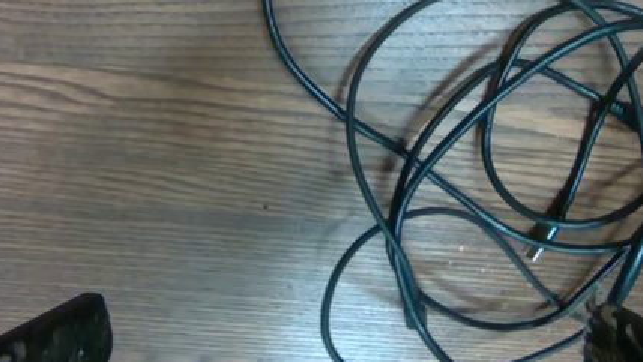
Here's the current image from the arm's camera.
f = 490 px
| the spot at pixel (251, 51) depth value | 24.5 cm |
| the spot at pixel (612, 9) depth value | 23.7 cm |
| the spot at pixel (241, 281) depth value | 28.4 cm |
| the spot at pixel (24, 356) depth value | 7.5 cm |
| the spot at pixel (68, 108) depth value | 25.5 cm |
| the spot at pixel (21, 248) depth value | 27.8 cm |
